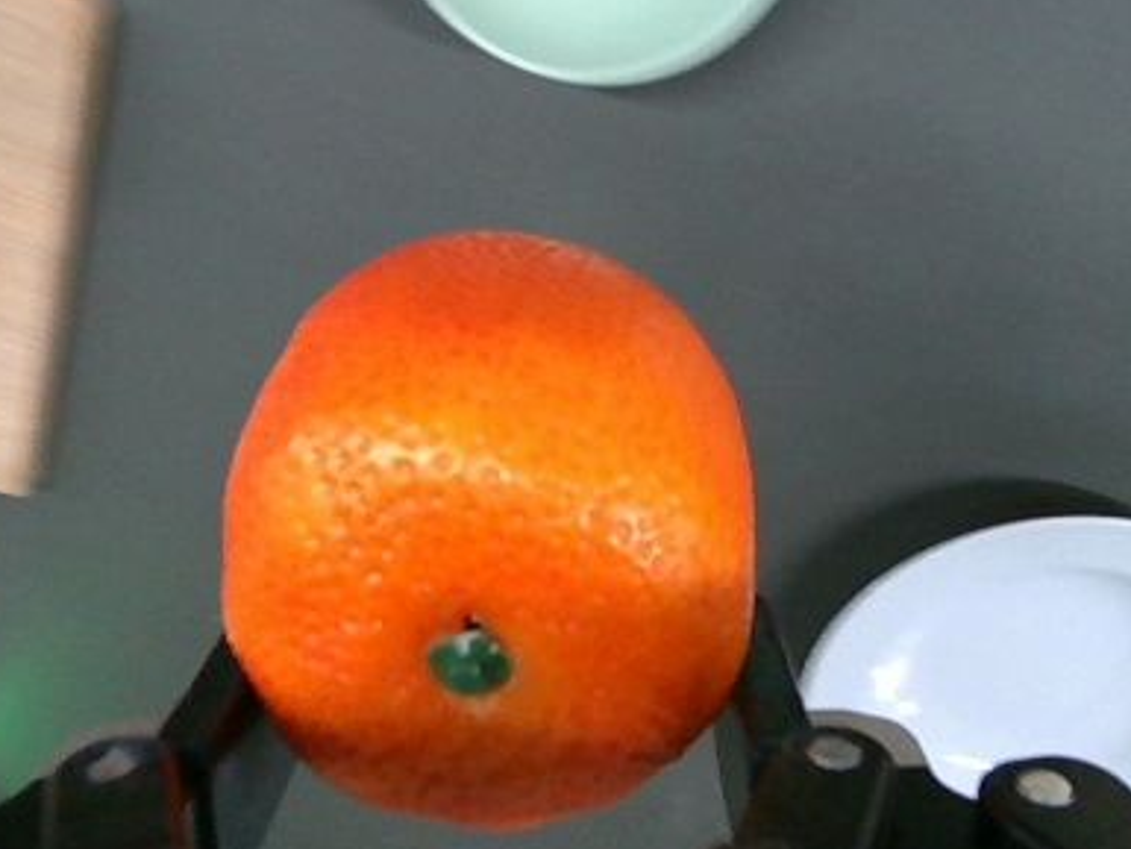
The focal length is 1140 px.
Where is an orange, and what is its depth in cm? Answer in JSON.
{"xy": [489, 495], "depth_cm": 11.9}
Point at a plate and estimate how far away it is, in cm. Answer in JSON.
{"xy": [1114, 641], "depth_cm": 50.6}
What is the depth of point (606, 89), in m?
0.434
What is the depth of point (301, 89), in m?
0.441
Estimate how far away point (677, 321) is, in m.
0.148
